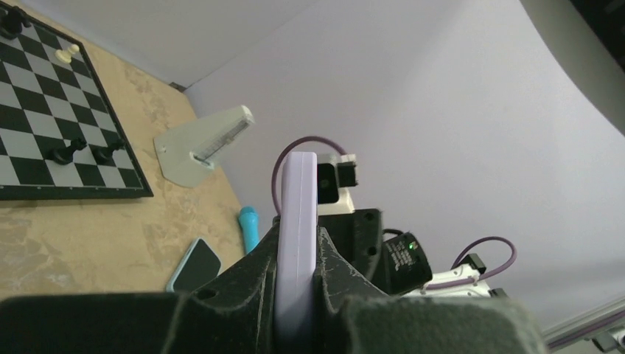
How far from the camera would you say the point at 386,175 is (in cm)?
82.6

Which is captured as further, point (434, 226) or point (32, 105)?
point (434, 226)

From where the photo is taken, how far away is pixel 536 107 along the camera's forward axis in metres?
0.783

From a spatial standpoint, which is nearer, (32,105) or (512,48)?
(32,105)

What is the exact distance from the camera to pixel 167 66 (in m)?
0.840

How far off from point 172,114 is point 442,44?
28.54 inches

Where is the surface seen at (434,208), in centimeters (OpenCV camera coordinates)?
(29.6, 7.2, 79.8)

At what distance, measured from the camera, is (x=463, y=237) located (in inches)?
30.67

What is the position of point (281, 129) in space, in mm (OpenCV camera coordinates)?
(-102, -141, 891)

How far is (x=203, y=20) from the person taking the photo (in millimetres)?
759

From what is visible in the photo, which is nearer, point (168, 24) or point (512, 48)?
point (168, 24)

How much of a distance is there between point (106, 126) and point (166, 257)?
23.0 cm

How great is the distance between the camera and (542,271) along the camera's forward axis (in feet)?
2.422

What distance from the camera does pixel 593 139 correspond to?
753 mm

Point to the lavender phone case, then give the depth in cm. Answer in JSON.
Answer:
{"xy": [298, 200], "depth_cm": 10.4}

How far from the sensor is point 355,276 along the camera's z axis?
0.286 feet

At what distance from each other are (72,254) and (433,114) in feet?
2.584

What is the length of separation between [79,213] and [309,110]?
1.986 feet
